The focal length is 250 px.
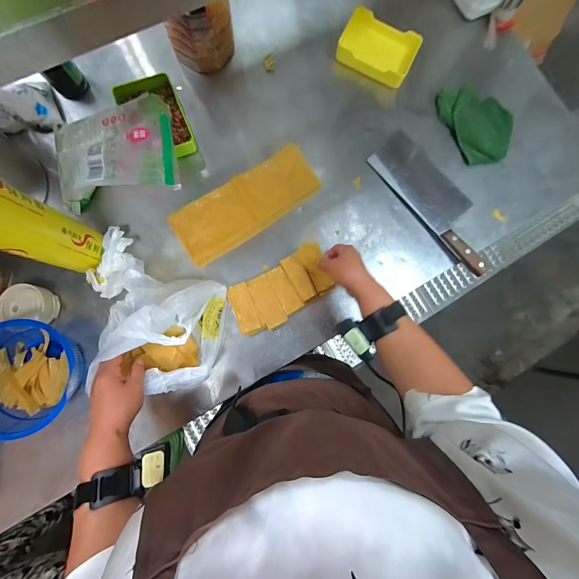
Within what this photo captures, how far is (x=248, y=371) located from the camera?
493 millimetres

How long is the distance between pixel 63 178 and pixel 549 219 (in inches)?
92.72

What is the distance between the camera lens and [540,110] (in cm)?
61.5

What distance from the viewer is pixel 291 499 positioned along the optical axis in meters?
0.171

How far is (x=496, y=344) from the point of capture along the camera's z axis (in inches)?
54.60

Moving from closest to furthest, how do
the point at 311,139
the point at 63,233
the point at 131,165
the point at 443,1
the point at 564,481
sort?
the point at 564,481 < the point at 63,233 < the point at 131,165 < the point at 311,139 < the point at 443,1

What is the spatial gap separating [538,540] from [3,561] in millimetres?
1369

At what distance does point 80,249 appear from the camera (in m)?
0.427

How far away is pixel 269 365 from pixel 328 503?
0.337 meters

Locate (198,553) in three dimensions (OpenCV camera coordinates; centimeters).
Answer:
(-5.7, 16.4, 15.7)

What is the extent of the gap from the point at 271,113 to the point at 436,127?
0.384 m

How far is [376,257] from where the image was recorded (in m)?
0.535

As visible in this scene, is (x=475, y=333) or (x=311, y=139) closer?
(x=311, y=139)

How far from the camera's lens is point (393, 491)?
160 mm

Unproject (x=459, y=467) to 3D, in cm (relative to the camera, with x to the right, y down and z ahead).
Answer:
(14.2, 14.9, 21.1)

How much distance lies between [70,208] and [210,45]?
1.429 ft

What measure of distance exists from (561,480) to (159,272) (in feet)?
1.955

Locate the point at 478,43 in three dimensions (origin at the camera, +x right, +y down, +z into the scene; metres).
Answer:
(0.512, -0.666, 0.683)

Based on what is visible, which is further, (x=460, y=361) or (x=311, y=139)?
(x=460, y=361)

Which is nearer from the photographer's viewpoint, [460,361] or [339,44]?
[339,44]

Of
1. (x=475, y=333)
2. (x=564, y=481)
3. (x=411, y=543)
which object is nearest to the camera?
(x=411, y=543)

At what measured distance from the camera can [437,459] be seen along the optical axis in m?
0.230

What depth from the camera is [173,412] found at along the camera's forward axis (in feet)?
1.561
